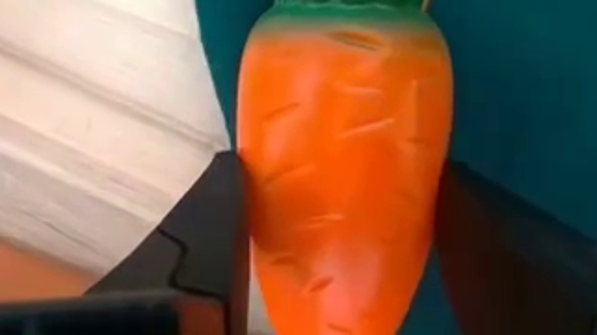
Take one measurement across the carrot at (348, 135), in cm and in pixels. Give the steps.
True size: about 3.4 cm
Edge pixels: (238, 135), (447, 135)
Size in pixels = 447 - 238 = 209 px
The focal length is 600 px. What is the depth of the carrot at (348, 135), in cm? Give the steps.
Depth = focal length * true size / size in pixels = 600 * 3.4 / 209 = 9.8 cm
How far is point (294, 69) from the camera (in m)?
0.096
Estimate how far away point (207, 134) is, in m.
0.145
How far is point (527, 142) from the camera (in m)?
0.122
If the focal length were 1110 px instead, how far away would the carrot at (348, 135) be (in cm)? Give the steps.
Depth = focal length * true size / size in pixels = 1110 * 3.4 / 209 = 18.1 cm
